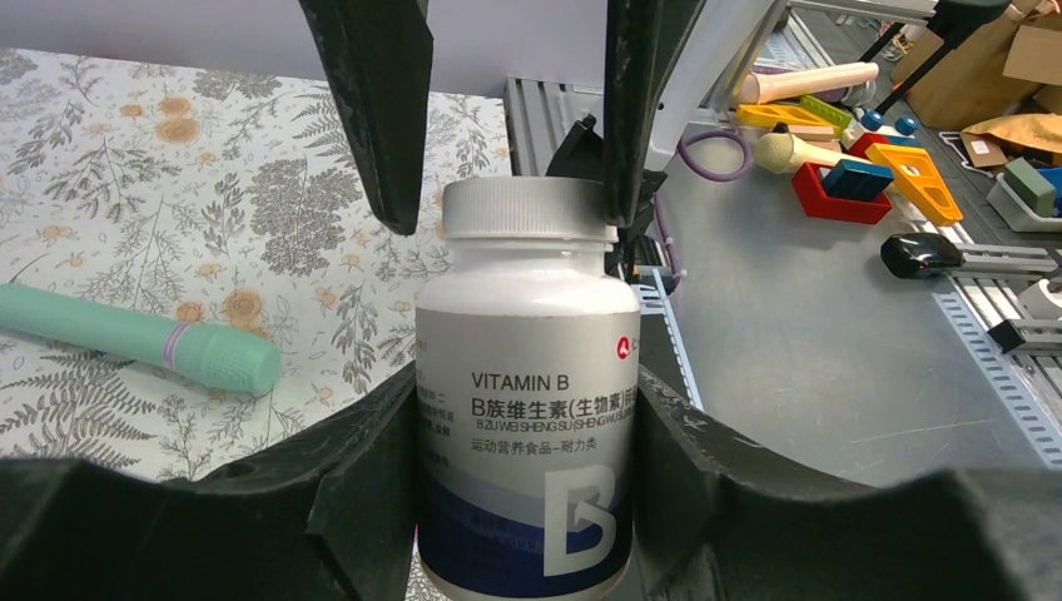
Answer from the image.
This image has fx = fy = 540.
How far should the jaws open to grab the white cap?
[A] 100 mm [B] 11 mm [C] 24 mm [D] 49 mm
[B]
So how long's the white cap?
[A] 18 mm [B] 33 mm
[B]
